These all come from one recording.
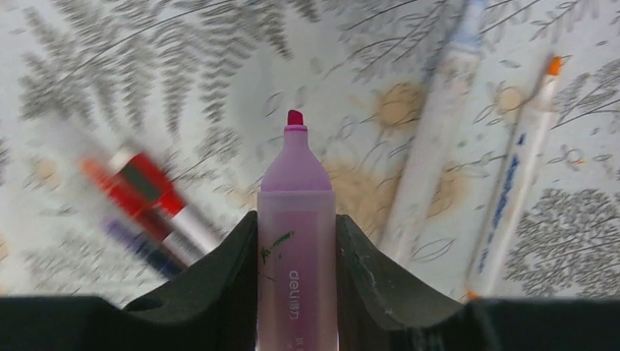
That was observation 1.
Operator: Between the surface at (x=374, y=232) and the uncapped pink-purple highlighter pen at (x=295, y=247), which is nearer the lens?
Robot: The uncapped pink-purple highlighter pen at (x=295, y=247).
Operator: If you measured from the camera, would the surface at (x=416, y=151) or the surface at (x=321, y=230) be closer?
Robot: The surface at (x=321, y=230).
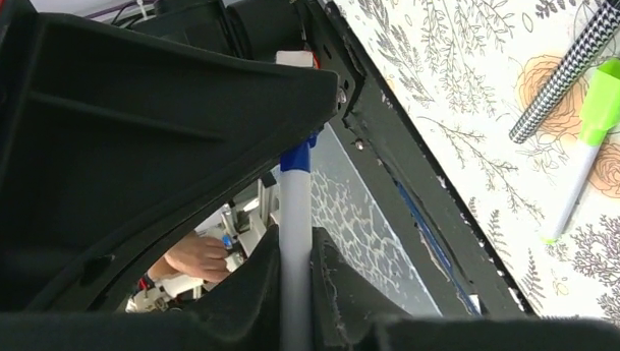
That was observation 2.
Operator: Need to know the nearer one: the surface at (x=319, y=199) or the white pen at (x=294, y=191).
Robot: The white pen at (x=294, y=191).
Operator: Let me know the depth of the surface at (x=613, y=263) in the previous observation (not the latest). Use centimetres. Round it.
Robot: Approx. 20 centimeters.
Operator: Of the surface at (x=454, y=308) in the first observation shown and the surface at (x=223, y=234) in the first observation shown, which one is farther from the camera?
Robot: The surface at (x=223, y=234) in the first observation shown.
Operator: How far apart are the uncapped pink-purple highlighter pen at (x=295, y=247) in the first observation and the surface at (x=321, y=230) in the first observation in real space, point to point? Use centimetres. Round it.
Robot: Approx. 1 centimeter.
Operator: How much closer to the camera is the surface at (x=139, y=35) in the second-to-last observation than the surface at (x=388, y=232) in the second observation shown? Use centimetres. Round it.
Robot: 25 centimeters.
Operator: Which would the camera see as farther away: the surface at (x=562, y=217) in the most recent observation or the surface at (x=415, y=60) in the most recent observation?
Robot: The surface at (x=415, y=60) in the most recent observation.
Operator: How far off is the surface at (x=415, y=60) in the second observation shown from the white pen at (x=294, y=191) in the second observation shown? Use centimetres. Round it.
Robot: Approx. 20 centimeters.
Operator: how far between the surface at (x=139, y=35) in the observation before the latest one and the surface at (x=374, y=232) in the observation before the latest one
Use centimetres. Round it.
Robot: Approx. 14 centimeters.
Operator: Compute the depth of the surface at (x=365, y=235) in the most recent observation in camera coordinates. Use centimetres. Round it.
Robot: Approx. 50 centimeters.
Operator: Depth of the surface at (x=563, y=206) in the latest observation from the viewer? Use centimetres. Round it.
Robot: Approx. 22 centimeters.
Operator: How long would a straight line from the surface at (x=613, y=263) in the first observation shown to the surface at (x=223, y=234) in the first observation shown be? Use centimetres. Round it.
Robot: Approx. 18 centimeters.
